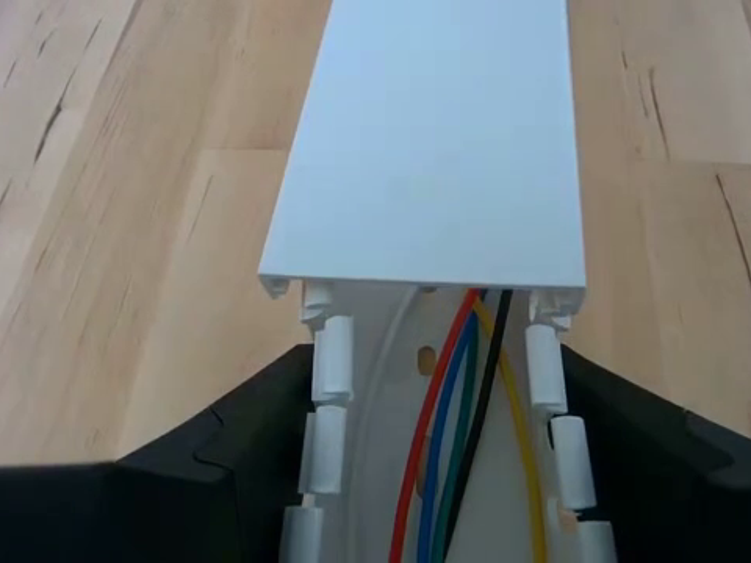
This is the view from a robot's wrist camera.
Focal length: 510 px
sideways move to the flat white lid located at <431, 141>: 0.1 inches to the left
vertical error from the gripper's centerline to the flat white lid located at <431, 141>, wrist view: 1.9 inches up
